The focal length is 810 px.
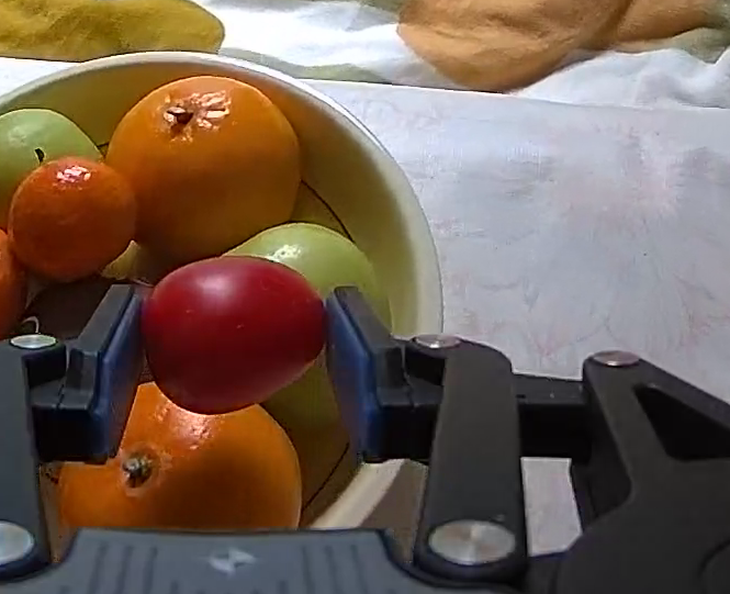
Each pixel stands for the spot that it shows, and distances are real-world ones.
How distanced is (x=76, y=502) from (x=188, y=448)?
1.25 inches

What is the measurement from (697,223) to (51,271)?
0.209 m

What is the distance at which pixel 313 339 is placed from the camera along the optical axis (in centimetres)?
14.1

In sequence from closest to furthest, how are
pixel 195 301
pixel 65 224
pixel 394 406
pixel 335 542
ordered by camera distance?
pixel 335 542, pixel 394 406, pixel 195 301, pixel 65 224

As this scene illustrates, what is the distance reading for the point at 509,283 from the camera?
265mm

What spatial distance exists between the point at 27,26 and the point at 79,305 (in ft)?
1.543

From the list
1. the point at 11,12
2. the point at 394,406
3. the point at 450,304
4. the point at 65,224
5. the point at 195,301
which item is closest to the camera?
the point at 394,406

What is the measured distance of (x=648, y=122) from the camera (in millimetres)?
293

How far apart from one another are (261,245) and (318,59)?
35.1 centimetres

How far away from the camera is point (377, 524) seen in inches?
8.77

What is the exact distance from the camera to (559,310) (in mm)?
260

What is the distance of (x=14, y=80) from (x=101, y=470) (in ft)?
0.771

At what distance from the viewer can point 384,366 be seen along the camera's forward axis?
10.9cm

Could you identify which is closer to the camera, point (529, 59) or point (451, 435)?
point (451, 435)

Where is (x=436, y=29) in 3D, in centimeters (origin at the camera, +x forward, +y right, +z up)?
(54.1, 5.2, 18.1)

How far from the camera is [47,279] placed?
218 millimetres

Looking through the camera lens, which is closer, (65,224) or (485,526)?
(485,526)

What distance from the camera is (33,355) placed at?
100 millimetres

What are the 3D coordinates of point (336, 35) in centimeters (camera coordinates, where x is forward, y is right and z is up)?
(54.3, -1.8, 17.9)

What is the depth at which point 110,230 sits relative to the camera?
0.704ft

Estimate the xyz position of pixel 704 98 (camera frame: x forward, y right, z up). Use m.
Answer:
(0.501, 0.229, 0.119)

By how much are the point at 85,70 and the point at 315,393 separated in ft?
0.492

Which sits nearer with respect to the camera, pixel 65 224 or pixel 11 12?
pixel 65 224
